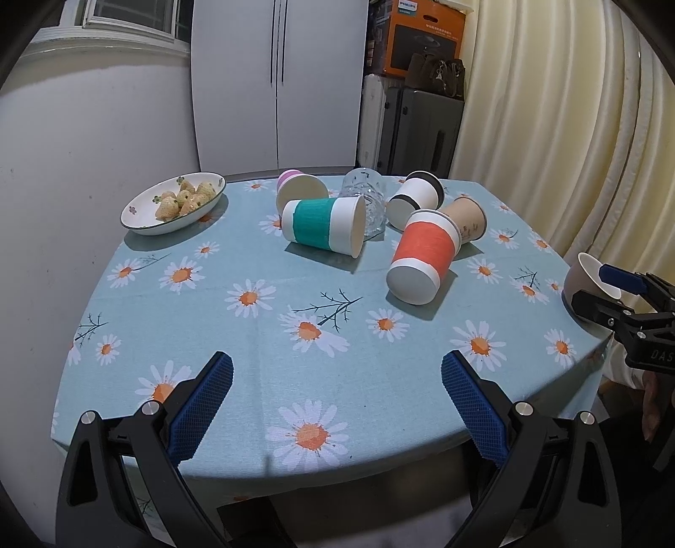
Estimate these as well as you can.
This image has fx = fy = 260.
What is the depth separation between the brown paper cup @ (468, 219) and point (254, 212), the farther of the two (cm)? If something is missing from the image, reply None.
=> 7.7 cm
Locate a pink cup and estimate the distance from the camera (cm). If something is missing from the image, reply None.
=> (295, 190), 33.6 cm
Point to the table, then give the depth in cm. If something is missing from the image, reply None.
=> (253, 329), 23.8 cm
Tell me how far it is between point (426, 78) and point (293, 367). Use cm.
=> 131.9 cm
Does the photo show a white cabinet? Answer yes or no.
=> yes
